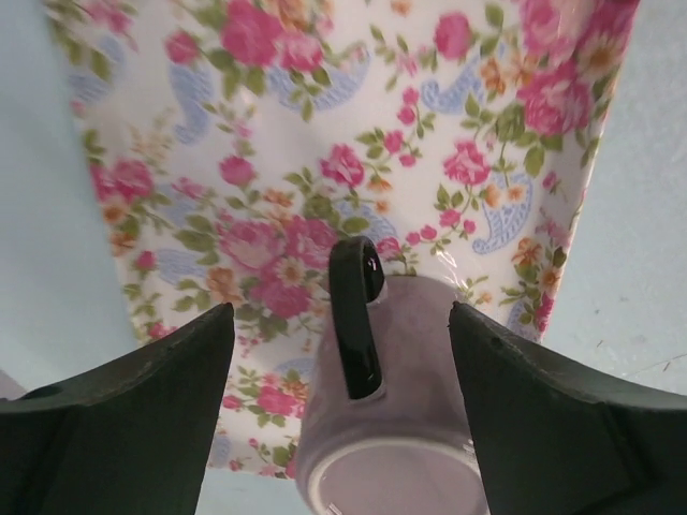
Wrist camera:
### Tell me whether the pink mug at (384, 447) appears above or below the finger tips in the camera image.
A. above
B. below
B.

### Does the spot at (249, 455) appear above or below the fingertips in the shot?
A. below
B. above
A.

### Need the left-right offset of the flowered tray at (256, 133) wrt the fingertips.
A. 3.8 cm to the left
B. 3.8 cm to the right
A.

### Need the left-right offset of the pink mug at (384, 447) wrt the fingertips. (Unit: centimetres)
1.4 cm to the right

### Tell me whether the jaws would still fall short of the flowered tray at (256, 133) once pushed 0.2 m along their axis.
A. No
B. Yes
A.

